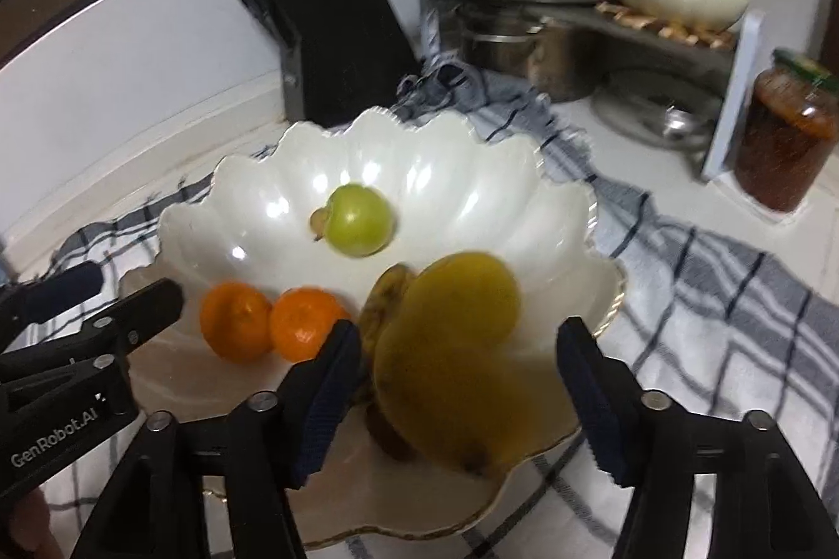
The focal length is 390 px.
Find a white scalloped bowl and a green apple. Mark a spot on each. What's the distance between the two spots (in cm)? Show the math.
White scalloped bowl: at (457, 192), depth ~ 27.7 cm
Green apple: at (357, 217), depth ~ 23.7 cm
Difference across the image ~ 6.6 cm
Depth difference = 27.7 - 23.7 = 4.0 cm
Straight-line distance = sqrt(difference across the image**2 + depth difference**2) = sqrt(6.6**2 + 4.0**2) = 7.7 cm
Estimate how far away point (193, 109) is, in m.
0.388
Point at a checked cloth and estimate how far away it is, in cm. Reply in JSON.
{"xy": [714, 324], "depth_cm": 20.2}
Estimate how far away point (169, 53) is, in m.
0.330
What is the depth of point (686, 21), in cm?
28.4
